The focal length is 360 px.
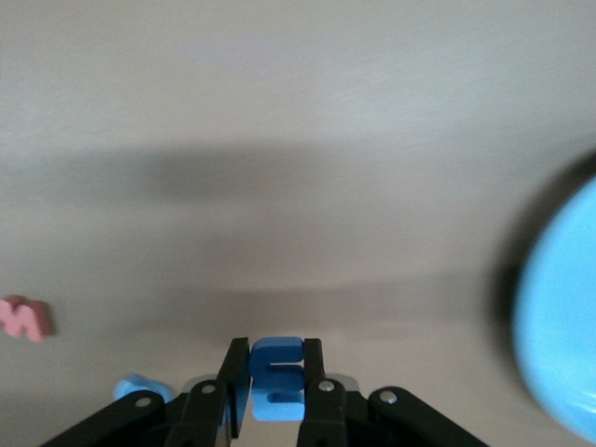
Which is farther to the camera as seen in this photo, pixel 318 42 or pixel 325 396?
pixel 318 42

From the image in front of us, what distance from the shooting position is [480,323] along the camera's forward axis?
0.736ft

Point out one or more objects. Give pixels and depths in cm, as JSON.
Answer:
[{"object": "small blue letter", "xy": [277, 372], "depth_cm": 14.8}]

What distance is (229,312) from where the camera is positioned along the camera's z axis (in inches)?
8.95

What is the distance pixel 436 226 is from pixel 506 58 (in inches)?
3.80

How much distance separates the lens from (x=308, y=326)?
9.00 inches

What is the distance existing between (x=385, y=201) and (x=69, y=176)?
0.606 ft

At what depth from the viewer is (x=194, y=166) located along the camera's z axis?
20.6cm

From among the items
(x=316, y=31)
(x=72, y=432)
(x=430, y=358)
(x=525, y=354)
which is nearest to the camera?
(x=72, y=432)

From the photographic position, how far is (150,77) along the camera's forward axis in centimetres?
19.5

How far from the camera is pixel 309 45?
0.19m

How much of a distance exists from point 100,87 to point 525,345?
28.4cm

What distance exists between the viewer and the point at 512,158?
0.657 feet

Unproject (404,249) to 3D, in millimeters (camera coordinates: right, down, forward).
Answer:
(62, 14, 215)

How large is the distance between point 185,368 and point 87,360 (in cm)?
6.7

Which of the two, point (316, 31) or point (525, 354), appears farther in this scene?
point (525, 354)

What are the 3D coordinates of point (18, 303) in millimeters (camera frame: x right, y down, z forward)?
(-178, 49, 225)

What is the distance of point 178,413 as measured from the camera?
0.11 metres
